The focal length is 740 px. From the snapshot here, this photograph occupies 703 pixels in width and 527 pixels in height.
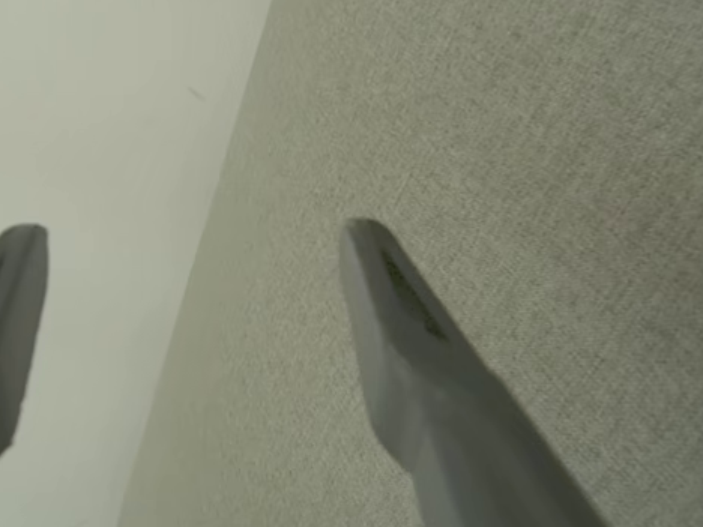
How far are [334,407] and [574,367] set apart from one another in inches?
4.36

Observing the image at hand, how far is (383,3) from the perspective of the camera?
0.276 m

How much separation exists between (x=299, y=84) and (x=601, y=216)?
196 mm

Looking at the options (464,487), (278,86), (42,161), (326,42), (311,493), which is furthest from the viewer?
(42,161)

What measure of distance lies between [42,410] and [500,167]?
0.714 metres

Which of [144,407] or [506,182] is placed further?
[144,407]

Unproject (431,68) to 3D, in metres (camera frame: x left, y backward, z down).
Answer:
(-0.026, -0.243, -0.064)

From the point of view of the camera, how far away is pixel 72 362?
0.757 m

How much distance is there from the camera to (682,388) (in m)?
0.164

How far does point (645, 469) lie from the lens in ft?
0.558

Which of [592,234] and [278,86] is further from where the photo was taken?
[278,86]

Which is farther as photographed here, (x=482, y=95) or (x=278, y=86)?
(x=278, y=86)

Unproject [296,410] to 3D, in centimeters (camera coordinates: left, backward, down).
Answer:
(2.2, -30.2, 6.0)

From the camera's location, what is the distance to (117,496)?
2.895ft

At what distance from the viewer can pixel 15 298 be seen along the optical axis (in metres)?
0.091

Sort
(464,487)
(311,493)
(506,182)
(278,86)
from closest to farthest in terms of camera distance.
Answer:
(464,487), (506,182), (311,493), (278,86)

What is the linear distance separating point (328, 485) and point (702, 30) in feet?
0.625

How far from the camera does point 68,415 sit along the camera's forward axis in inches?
31.32

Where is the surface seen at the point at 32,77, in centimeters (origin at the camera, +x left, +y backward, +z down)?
(26.8, -58.3, -15.9)

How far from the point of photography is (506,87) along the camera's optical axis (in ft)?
0.688

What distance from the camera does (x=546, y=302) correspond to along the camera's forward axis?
0.194 metres

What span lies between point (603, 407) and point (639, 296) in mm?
27

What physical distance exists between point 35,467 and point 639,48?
2.741 ft
